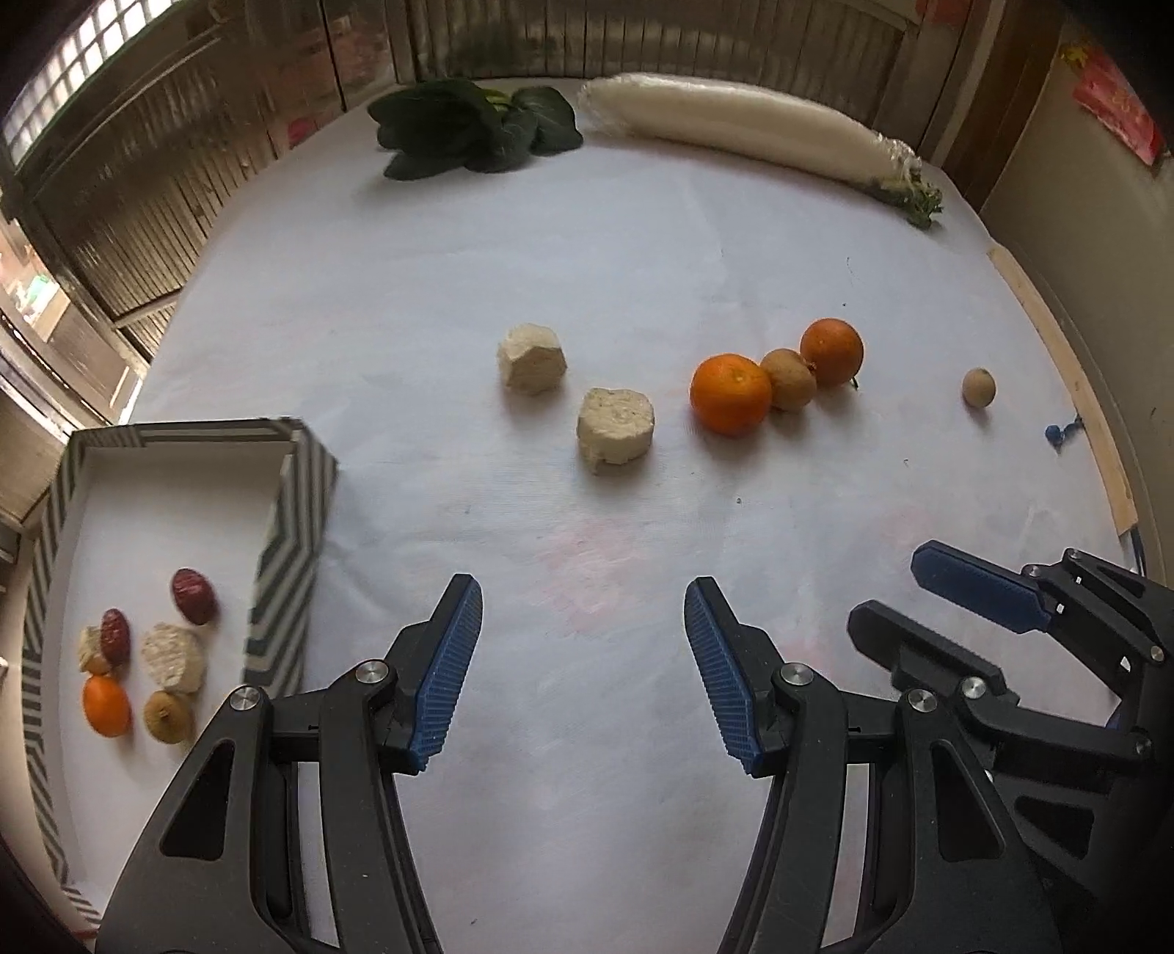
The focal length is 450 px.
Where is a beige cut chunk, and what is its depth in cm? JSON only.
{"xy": [532, 362], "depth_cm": 17.2}
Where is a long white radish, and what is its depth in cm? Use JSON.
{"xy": [735, 117], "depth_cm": 25.9}
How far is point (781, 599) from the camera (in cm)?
15.5
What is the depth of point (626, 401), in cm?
17.2
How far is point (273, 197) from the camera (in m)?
0.29
